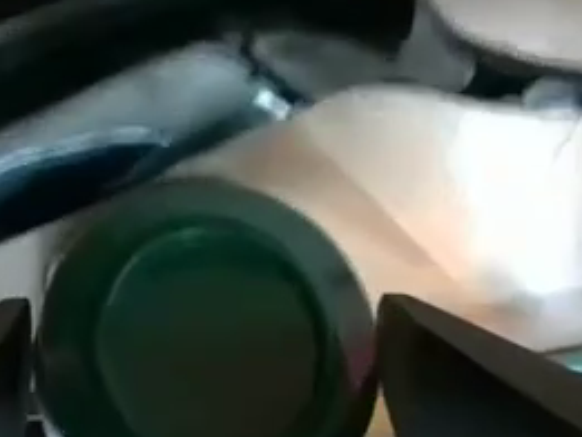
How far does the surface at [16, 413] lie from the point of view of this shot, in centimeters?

~9.0 cm

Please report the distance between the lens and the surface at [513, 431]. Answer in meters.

~0.079 m

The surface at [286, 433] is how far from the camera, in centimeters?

~9.9 cm

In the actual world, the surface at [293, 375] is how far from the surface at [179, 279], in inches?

~0.8 in

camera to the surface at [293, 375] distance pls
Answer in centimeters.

~10.1 cm

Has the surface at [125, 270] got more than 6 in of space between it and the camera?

no

